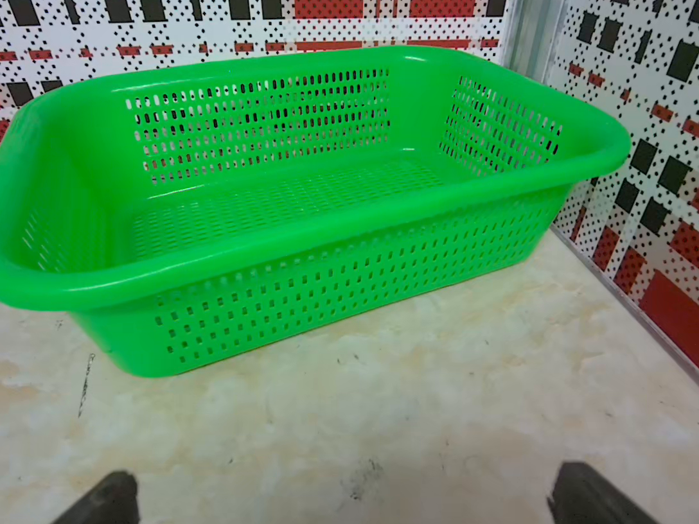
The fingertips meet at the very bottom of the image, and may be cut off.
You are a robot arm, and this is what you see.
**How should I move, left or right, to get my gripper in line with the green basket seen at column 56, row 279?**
Pretty sure it's left.

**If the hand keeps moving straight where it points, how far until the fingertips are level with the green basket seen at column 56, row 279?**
Approx. 3.5 in.

